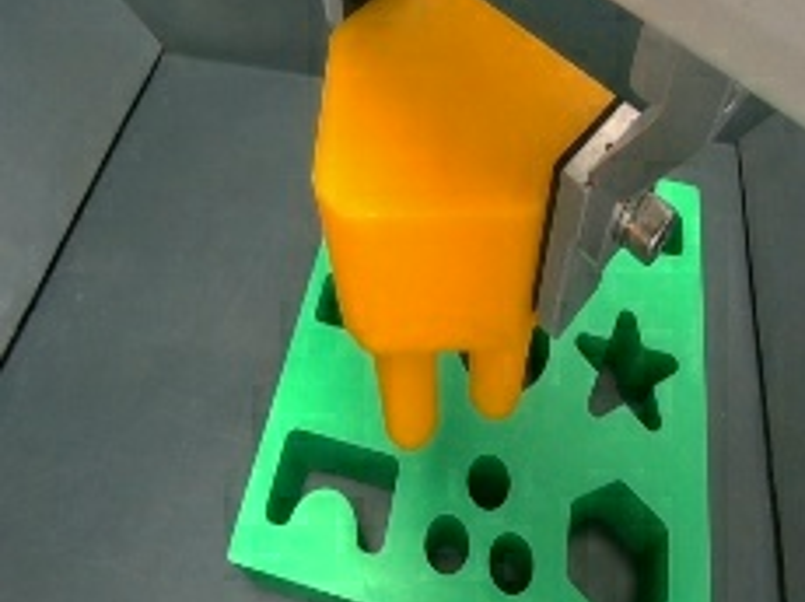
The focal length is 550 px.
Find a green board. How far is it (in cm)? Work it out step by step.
Location: (565, 540)
Edges: (261, 458), (706, 447)
Apparent size = √((706 − 261)² + (458 − 447)²) = 445 px
Actual size ≈ 23.1 cm
Distance = focal length × actual size / apparent size = 550 × 23.1 / 445 = 28.6 cm
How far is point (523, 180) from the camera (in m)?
0.116
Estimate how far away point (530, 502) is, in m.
0.273
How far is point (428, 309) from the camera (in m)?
0.137
